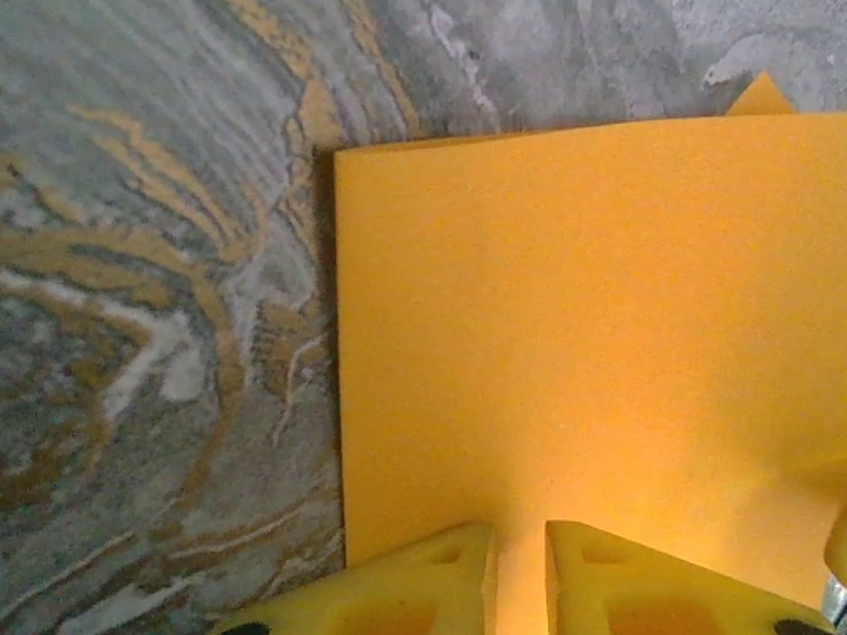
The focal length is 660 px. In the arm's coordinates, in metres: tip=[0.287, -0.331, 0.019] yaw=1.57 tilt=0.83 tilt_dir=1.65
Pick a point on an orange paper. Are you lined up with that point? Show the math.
Orange paper: at (602, 323)
Spot straight below the gripper: (516, 558)
Gap right in the picture ≈ 0.016 m
Gap up in the picture ≈ 0.031 m
Picture right, in the arm's axes = (cos(yaw), sin(yaw)) = (cos(1.57), sin(1.57)) = (0.001, 1.000)
Picture up, in the arm's axes = (-sin(yaw), cos(yaw)) = (-1.000, 0.001)
Move = gap right · picture right + gap up · picture up = 0.016 · (0.001, 1.000) + 0.031 · (-1.000, 0.001) = (-0.031, 0.016) m
Goal = tip + move = (0.287, -0.331) + (-0.031, 0.016) = (0.256, -0.315) m
Length of the move = √((-0.031)² + 0.016²) = 0.035 m
Lined up (within 0.02 m)? 0.035 ≥ 0.02, so no
